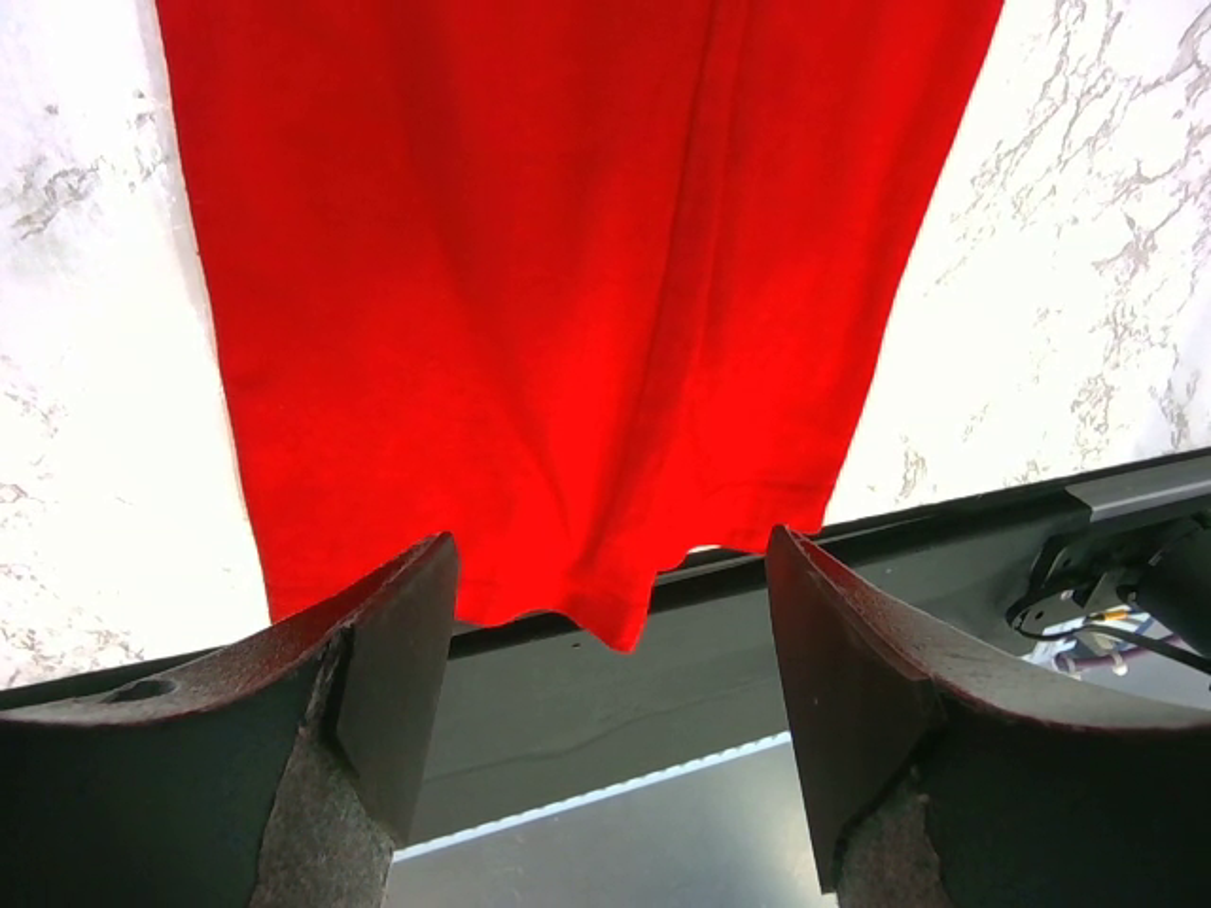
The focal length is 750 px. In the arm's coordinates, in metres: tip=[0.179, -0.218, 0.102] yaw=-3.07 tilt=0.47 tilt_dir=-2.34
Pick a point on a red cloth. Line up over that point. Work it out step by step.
Red cloth: pixel (553, 263)
Going straight down, the gripper lands at: (505, 371)
Offset right in the picture ≈ 0.015 m
Offset up in the picture ≈ 0.031 m
Picture right, in the arm's axes = (cos(yaw), sin(yaw)) = (cos(-3.07), sin(-3.07)) = (-0.997, -0.072)
Picture up, in the arm's axes = (-sin(yaw), cos(yaw)) = (0.072, -0.997)
Move = offset right · picture right + offset up · picture up = 0.015 · (-0.997, -0.072) + 0.031 · (0.072, -0.997) = (-0.013, -0.032) m
New position = tip + move = (0.179, -0.218) + (-0.013, -0.032) = (0.166, -0.250) m
Distance to move = √((-0.013)² + (-0.032)²) = 0.035 m
Lined up already (within 0.02 m)? 0.035 ≥ 0.02, so no
